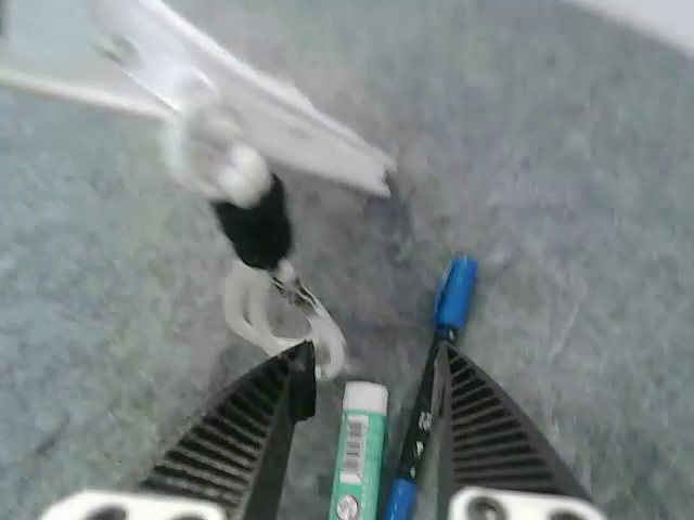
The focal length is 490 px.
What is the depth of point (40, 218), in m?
0.286
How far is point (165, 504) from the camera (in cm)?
7.3
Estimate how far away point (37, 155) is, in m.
0.309
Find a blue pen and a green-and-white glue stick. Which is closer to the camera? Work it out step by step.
Blue pen: pixel (455, 295), depth ~ 24.4 cm
Green-and-white glue stick: pixel (363, 444), depth ~ 20.8 cm
Compare the depths: 20.8 < 24.4
Closer to the camera: green-and-white glue stick
